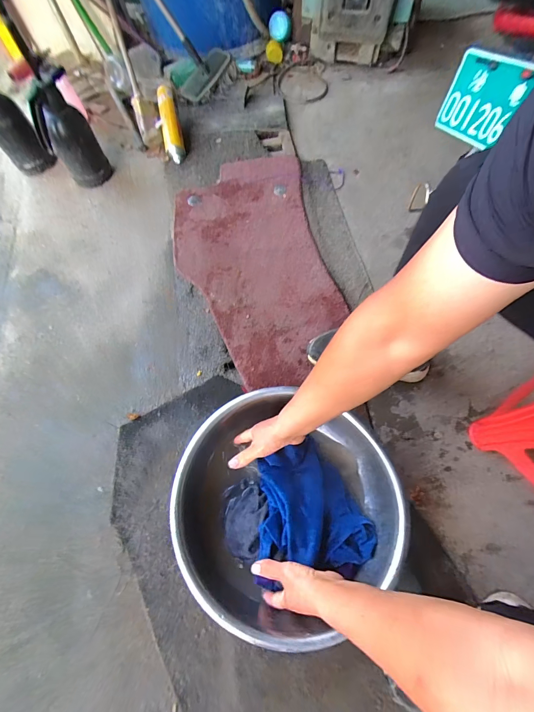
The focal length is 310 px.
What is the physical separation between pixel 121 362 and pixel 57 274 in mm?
356

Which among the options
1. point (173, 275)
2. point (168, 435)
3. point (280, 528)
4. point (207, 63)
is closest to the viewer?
point (280, 528)

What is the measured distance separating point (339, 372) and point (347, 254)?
61.8cm

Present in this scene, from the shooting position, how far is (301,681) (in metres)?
0.553

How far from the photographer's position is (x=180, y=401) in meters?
0.760

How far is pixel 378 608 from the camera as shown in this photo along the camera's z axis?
0.354 m

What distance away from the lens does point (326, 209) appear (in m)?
0.989

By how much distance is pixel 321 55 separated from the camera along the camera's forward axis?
4.038 ft

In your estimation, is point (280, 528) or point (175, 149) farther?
point (175, 149)

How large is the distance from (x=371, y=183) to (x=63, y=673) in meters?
1.435

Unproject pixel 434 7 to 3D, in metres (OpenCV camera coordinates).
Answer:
(0.673, -1.399, 1.253)

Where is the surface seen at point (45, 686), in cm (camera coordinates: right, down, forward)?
(-38.9, 58.1, 54.9)

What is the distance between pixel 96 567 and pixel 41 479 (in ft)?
0.765

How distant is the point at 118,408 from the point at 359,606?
0.627m

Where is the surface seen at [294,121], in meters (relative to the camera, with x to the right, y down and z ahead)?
(0.100, -0.851, 1.130)

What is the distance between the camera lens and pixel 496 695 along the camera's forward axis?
23.1 centimetres

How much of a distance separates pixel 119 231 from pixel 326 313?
26.95 inches

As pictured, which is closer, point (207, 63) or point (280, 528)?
point (280, 528)

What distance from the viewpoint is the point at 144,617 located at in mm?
598

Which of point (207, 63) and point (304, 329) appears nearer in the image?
point (304, 329)

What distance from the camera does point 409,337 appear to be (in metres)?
0.333

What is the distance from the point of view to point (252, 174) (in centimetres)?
104.2

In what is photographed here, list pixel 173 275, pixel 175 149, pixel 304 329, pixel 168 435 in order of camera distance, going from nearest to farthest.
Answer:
1. pixel 168 435
2. pixel 304 329
3. pixel 173 275
4. pixel 175 149
